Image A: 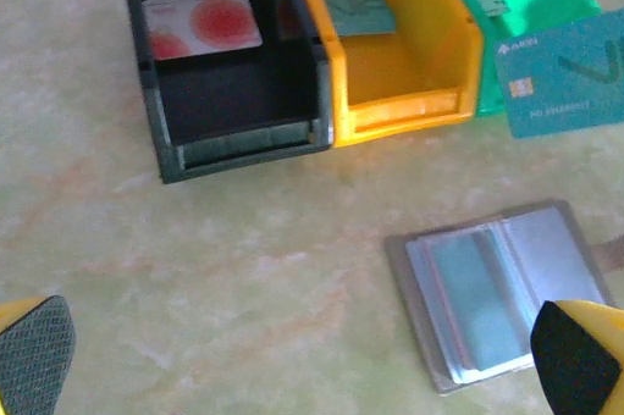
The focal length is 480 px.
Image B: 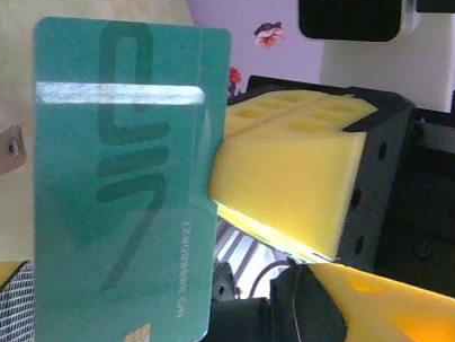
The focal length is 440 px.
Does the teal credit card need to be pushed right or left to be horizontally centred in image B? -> right
